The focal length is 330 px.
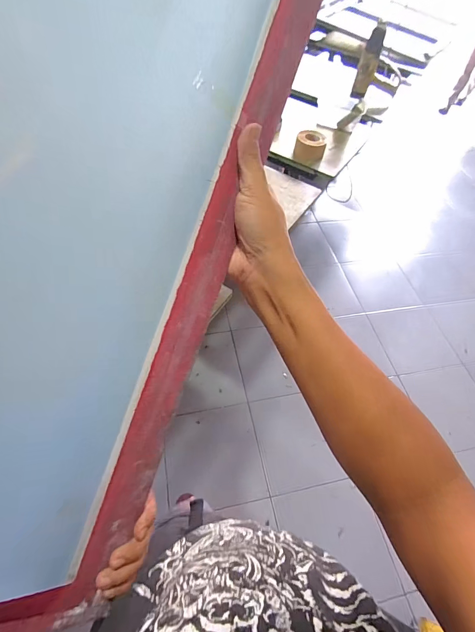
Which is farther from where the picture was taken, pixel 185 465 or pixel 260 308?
pixel 185 465

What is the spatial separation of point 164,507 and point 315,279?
147.2cm

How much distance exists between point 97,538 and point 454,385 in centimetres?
192.2

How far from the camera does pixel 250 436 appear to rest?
1459mm

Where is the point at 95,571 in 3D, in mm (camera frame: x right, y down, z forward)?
(-118, 213, 273)

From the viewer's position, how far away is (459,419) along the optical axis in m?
1.64

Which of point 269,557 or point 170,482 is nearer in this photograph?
point 269,557

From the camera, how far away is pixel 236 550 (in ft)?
1.09

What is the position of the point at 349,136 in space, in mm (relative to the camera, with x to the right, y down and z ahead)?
(401, -642, 1167)

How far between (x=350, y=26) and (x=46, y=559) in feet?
8.14

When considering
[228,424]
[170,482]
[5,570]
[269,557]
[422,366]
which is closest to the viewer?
[5,570]

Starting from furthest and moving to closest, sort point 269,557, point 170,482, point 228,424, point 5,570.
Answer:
point 228,424, point 170,482, point 269,557, point 5,570

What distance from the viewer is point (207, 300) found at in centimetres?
28.7

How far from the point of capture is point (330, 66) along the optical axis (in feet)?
5.85

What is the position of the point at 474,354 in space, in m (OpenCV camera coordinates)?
(1.306, 0.214, 1.804)

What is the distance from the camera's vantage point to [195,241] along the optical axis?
27.0 cm

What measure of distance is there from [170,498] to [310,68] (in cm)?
216.9

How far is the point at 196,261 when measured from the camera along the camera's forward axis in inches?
10.77

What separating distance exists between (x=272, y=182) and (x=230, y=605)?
3.312ft

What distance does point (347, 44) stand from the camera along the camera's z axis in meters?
1.81

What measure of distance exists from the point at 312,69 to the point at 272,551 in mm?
2084

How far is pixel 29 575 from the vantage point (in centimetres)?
23.9

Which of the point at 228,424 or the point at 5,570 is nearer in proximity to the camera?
the point at 5,570
